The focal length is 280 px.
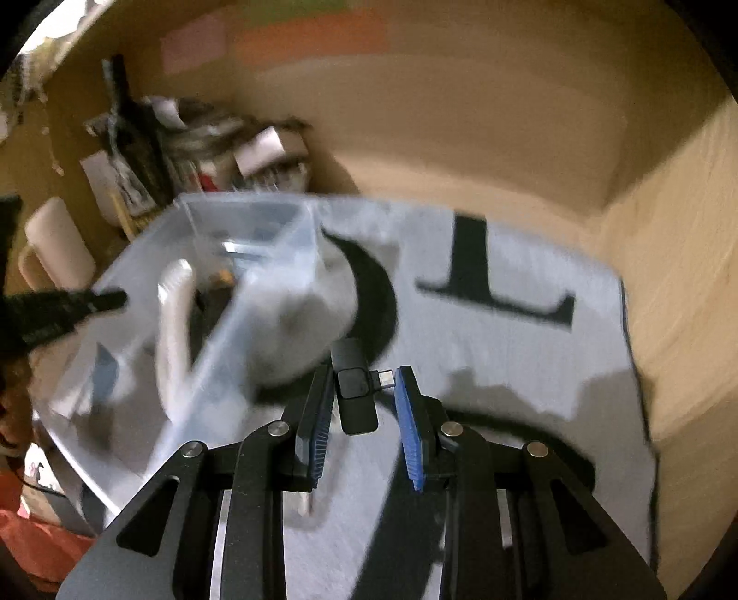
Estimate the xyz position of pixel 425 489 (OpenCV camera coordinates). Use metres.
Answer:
(0.018, 0.052, 0.067)

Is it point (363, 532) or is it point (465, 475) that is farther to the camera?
point (363, 532)

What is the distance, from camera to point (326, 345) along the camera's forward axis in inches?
8.60

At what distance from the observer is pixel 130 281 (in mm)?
198

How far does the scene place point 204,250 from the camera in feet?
0.942

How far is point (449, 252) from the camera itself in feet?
0.946

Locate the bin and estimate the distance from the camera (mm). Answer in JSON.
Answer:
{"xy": [240, 295], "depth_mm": 155}

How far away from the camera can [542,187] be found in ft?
0.979

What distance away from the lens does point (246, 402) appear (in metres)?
0.182

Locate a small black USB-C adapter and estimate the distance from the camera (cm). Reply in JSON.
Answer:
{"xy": [355, 387], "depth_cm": 11.7}

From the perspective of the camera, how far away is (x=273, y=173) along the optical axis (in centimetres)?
32.2

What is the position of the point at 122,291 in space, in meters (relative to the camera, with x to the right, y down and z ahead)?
(-0.203, -0.012, 0.176)

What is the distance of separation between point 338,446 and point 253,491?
0.409ft

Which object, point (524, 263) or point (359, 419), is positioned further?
point (524, 263)

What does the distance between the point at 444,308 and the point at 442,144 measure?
219 mm

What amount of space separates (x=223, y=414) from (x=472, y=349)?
0.614 ft

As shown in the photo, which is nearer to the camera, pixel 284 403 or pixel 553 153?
pixel 284 403

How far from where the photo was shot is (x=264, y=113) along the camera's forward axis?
32.9 cm

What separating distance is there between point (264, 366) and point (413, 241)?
20.0cm
